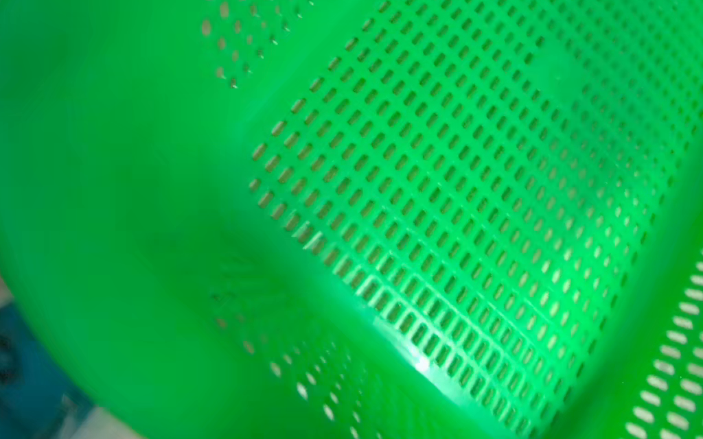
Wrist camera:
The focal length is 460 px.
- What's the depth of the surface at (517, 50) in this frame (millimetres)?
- 208 millimetres
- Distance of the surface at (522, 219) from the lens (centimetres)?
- 20.3 centimetres
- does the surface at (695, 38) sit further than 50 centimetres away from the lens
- no
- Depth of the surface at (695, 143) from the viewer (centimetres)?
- 23.1 centimetres
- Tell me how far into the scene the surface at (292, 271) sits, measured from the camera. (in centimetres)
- 17.2 centimetres
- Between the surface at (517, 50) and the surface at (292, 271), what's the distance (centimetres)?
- 14.1 centimetres
